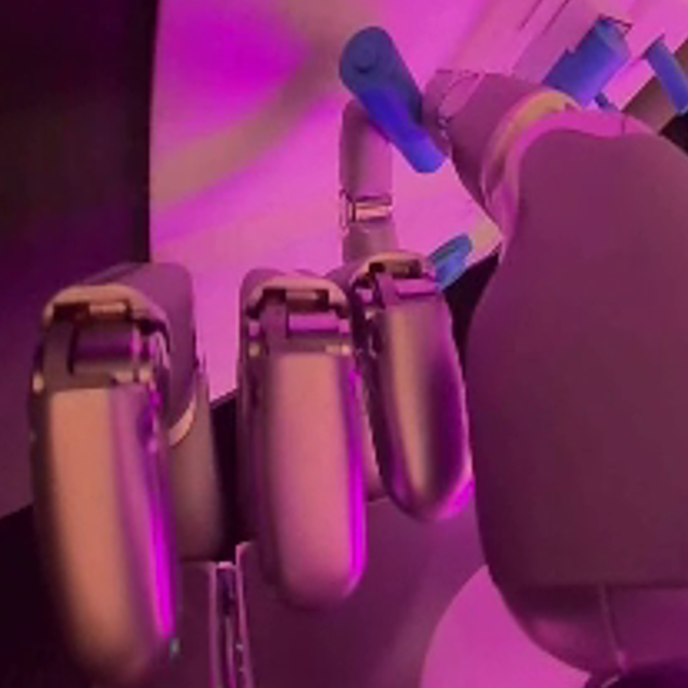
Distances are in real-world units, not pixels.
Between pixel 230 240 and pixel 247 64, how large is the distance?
0.076 meters

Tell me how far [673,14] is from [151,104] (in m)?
0.287

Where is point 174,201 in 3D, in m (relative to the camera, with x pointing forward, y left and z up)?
(0.139, 0.056, 0.034)

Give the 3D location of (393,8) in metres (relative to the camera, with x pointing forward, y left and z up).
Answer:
(0.113, -0.011, 0.076)

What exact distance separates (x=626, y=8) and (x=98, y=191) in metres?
0.238

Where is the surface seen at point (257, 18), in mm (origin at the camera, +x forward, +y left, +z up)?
(97, 24, 61)

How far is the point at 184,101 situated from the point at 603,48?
147 mm

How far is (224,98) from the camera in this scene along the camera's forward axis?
0.374 ft

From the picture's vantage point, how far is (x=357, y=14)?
109 millimetres

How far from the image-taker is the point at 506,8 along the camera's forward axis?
0.410 ft

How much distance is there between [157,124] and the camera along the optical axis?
11.0 cm

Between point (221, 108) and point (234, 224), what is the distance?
2.14 inches

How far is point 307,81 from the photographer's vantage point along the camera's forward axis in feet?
0.405

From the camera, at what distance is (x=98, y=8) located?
0.079 meters

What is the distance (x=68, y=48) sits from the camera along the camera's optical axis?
83 mm

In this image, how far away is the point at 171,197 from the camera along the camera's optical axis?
0.137 metres

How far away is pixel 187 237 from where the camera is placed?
160 mm

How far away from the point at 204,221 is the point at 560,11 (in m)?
0.141
